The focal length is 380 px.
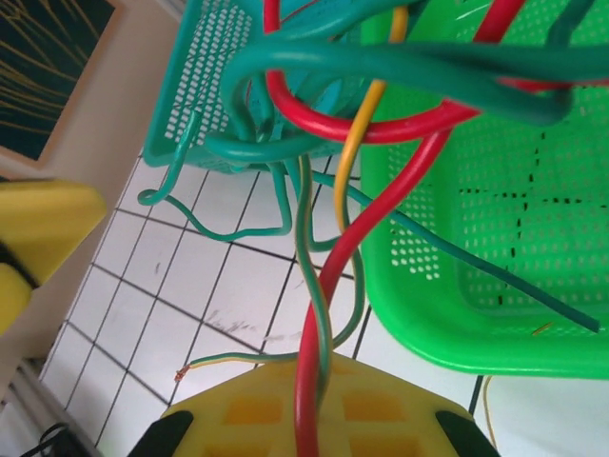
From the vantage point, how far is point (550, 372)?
17.5 centimetres

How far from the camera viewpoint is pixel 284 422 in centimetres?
6.3

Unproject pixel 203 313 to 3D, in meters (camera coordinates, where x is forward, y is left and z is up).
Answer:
(0.449, 0.121, -0.097)

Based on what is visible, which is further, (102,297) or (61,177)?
(61,177)

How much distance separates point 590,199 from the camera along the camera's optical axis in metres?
0.269

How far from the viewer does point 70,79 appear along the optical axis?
633mm

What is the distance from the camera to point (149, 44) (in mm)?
721

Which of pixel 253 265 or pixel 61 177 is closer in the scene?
pixel 253 265

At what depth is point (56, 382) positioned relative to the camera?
570 millimetres

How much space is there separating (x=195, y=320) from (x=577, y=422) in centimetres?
37.3

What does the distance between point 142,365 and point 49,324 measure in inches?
12.51

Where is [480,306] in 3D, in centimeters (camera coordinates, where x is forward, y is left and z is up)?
(28.6, -13.5, -5.6)

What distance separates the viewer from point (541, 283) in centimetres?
26.8

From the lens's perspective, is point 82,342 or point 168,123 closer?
point 168,123

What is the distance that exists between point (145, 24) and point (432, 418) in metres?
0.840

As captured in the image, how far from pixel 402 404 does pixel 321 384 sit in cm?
1.5

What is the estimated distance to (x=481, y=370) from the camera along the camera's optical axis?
0.191 meters
